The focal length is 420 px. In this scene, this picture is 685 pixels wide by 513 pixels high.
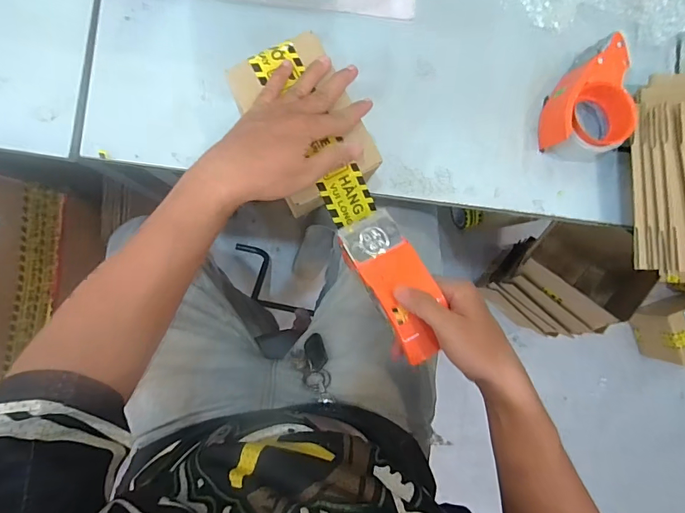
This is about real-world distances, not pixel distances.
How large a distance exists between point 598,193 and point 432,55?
289 millimetres

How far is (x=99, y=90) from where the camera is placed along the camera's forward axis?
1.644ft

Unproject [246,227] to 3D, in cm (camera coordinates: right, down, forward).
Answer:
(-29.0, -8.7, 125.6)

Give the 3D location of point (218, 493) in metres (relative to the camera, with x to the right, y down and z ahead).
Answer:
(-0.102, 0.194, 0.341)

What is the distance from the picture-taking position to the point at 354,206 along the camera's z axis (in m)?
0.430

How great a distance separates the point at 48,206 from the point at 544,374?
4.696 feet

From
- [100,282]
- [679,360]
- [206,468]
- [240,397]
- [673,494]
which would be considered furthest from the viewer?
[673,494]

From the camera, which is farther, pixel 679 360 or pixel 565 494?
pixel 679 360

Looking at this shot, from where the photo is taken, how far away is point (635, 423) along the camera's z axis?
1399 mm

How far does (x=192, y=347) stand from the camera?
531mm

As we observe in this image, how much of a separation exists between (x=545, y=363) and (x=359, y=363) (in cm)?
109.8

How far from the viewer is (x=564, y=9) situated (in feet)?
1.813

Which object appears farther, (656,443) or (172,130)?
(656,443)

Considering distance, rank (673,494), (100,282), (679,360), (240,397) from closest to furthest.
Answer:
(100,282)
(240,397)
(679,360)
(673,494)

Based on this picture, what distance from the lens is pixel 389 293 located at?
1.265 ft

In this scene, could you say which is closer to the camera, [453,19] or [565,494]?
[565,494]

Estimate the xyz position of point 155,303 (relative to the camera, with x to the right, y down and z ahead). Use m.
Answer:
(-0.147, 0.037, 0.328)

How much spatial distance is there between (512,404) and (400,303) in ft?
0.427

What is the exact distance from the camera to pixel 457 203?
0.541m

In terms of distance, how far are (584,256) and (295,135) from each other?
34.57 inches

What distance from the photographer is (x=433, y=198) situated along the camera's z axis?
0.537m

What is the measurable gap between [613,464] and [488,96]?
145.1 cm

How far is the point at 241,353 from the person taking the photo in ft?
1.805
